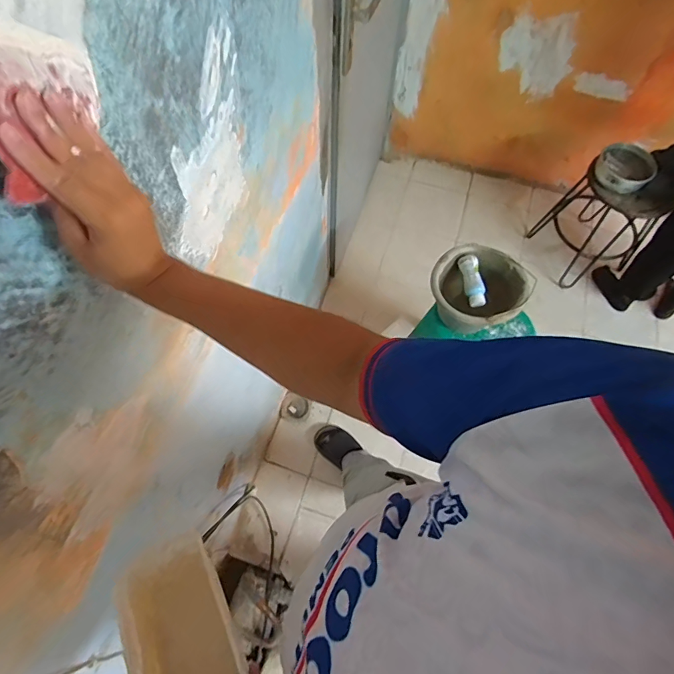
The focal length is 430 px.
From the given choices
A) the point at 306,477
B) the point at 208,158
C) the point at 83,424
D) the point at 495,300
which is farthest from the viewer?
the point at 306,477

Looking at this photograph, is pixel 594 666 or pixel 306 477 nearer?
pixel 594 666

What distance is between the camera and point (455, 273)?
123.2 cm

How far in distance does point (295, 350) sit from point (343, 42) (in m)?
0.912

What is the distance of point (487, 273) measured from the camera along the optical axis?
1.201 m

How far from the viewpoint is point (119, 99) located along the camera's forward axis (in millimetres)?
416

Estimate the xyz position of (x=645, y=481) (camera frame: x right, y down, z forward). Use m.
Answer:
(0.142, 0.066, 0.196)

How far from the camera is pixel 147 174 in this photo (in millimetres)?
494

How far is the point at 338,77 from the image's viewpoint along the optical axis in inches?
42.36

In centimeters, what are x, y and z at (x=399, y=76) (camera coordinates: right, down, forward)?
(28.2, -117.6, 192.8)

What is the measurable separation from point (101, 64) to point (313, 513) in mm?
1387

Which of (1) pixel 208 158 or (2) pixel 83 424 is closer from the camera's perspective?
(2) pixel 83 424

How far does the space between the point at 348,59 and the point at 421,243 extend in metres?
1.050

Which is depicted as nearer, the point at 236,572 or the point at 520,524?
the point at 520,524

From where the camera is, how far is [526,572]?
0.669 ft

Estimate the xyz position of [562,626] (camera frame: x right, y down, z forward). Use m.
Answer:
(0.097, 0.124, 0.183)

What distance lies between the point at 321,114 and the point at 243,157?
44.6cm

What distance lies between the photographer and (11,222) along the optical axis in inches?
13.55

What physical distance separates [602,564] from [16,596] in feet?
2.057

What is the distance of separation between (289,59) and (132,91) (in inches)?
18.03

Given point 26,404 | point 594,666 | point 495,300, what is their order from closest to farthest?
point 594,666 < point 26,404 < point 495,300

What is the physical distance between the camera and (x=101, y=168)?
13.90 inches

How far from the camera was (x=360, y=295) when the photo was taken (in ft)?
5.714
